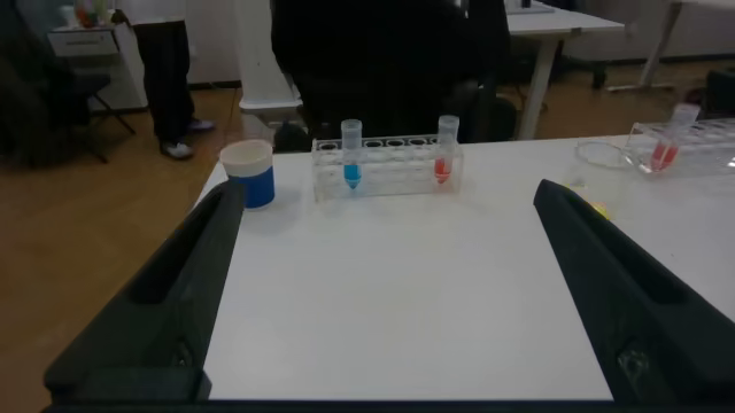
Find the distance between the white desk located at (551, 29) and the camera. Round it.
64 inches.
